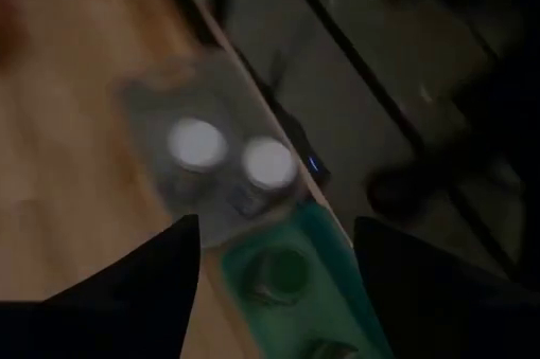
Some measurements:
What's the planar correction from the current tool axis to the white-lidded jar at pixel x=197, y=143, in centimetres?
left 5.9 / down 3.1
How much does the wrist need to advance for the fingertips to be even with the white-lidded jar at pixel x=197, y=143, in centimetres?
20.5
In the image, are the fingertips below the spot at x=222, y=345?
no
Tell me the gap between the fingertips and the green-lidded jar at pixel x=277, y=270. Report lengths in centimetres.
23.4
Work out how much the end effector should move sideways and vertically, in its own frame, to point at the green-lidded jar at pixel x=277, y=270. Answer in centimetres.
right 1.4 / down 15.0
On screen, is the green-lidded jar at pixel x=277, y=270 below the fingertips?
yes
